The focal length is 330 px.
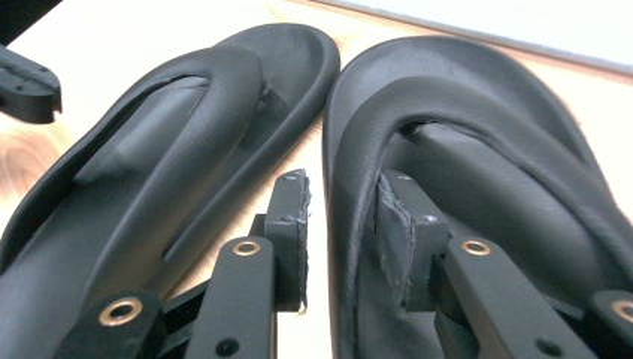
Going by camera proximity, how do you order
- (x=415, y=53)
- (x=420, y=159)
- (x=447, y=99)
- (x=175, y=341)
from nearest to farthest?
(x=175, y=341) → (x=447, y=99) → (x=420, y=159) → (x=415, y=53)

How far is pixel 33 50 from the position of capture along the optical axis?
34.7 centimetres

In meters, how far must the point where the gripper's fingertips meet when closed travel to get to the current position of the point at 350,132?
0.03

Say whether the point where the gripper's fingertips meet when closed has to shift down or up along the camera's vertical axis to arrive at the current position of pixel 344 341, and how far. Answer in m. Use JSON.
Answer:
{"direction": "down", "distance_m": 0.041}

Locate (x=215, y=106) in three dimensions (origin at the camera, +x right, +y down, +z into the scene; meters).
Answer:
(-0.044, -0.032, 0.143)

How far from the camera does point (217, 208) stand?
0.16m

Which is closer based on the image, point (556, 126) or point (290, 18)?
point (556, 126)

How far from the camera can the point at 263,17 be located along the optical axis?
0.26 metres

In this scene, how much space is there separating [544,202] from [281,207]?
9.9 centimetres

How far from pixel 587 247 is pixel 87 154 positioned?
8.84 inches

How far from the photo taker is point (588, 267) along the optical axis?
10.3cm

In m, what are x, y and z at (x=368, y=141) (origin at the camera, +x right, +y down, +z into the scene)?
(0.019, -0.014, 0.121)

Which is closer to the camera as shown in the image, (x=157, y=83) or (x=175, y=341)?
(x=175, y=341)

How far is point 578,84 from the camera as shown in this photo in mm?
164

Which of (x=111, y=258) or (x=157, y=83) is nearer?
(x=111, y=258)

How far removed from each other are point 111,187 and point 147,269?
66mm

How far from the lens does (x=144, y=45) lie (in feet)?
0.96

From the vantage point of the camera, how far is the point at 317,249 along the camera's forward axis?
6.31 inches

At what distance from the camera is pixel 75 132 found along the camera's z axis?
0.852 feet

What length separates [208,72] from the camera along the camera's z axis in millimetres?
152

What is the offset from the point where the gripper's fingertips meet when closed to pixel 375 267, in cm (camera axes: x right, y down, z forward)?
(1.3, 2.5, 0.5)

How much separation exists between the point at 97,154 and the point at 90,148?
0.74 inches

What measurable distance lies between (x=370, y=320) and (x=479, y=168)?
0.08 metres

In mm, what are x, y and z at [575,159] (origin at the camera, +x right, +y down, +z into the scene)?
(100, -8, 124)

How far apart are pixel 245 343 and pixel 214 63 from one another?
5.47 inches

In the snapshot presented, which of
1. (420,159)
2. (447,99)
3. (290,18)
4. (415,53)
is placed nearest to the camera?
(447,99)

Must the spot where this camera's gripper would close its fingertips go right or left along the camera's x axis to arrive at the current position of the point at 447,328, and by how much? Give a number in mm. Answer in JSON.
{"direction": "right", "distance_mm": 18}
